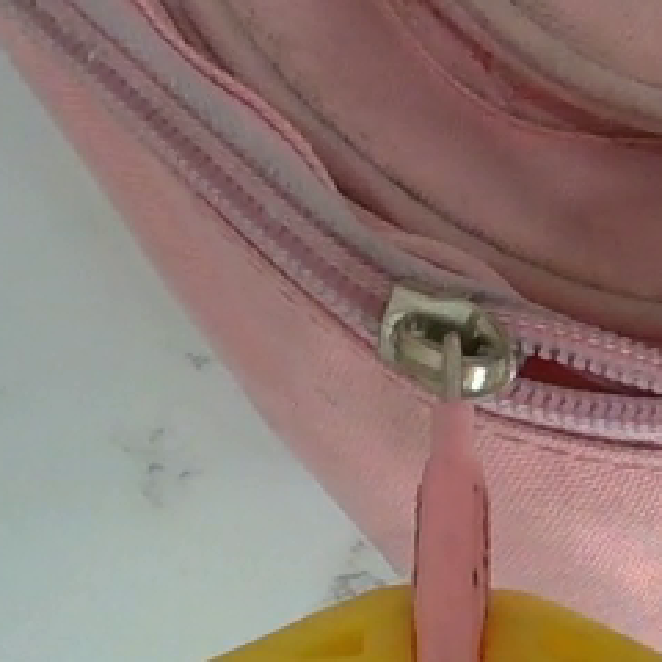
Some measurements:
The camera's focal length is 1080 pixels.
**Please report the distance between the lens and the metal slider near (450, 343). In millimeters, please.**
Approx. 96 mm.

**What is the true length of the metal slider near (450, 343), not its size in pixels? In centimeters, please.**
Approx. 1.3 cm.

